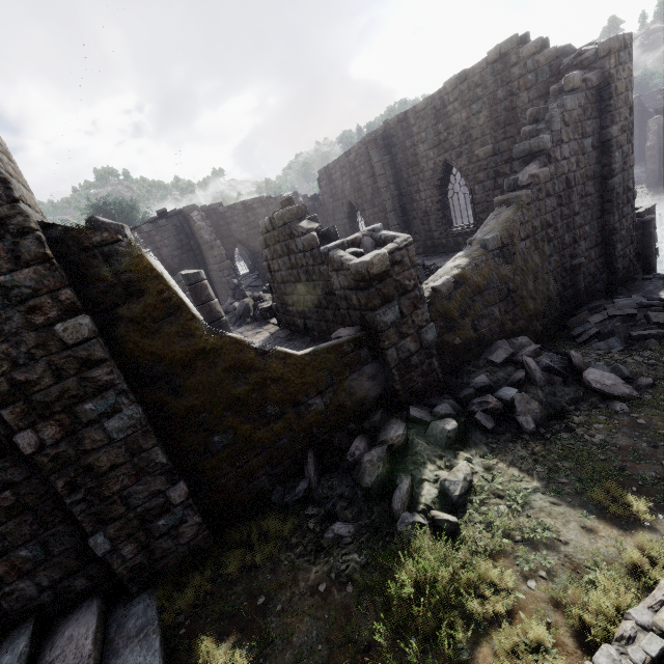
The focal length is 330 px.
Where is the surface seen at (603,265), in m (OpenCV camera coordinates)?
(9.17, -2.26, 11.22)

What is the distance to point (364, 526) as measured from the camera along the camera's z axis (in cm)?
524

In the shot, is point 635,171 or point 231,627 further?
point 635,171

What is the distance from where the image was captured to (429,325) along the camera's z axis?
7.21 metres

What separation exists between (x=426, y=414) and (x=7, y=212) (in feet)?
23.5

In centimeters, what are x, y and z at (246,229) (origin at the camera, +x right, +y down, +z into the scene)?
(-633, -756, 2455)

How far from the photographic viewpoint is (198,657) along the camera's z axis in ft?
13.4

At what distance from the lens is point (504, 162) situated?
42.4ft

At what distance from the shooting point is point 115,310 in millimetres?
4762

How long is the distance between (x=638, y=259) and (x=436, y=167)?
8.84 m

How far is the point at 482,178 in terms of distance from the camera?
13891 millimetres

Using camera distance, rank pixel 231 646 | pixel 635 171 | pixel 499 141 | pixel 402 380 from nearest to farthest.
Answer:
1. pixel 231 646
2. pixel 402 380
3. pixel 499 141
4. pixel 635 171

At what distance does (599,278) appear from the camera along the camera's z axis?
11.2m

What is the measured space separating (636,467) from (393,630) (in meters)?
4.39

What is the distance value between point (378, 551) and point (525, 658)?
180 centimetres

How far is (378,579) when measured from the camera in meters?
4.39

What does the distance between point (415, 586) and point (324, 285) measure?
20.9 ft

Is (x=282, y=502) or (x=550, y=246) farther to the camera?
(x=550, y=246)

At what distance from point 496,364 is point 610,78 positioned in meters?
9.00

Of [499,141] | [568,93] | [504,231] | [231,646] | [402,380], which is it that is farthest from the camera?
[499,141]

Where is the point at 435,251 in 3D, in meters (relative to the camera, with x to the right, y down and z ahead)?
(5.56, -4.33, 17.88)

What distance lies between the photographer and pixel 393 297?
664 centimetres

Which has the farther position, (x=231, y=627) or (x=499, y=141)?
(x=499, y=141)
